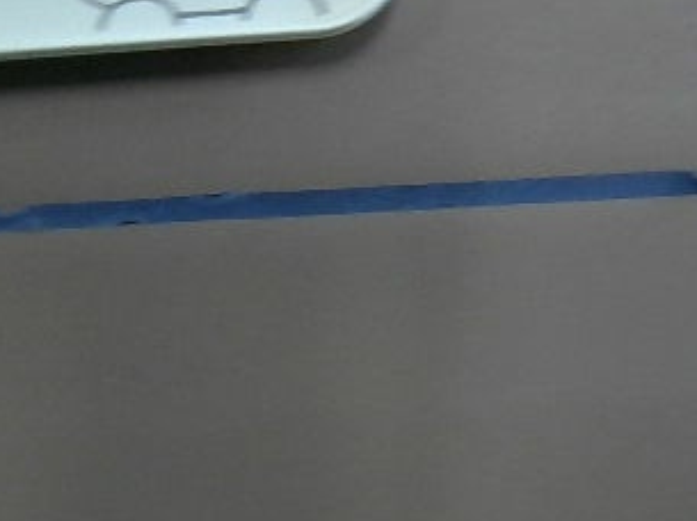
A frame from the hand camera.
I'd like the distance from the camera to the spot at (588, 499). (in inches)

Roughly 14.8 inches.

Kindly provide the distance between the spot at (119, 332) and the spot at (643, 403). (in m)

Roughly 0.197 metres.

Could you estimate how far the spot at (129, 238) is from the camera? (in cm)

Roughly 41.5 centimetres.

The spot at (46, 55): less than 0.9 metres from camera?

Yes.

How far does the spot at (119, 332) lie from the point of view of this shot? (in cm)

Roughly 40.9 centimetres.

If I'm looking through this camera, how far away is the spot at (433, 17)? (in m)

Roughly 0.416 metres.

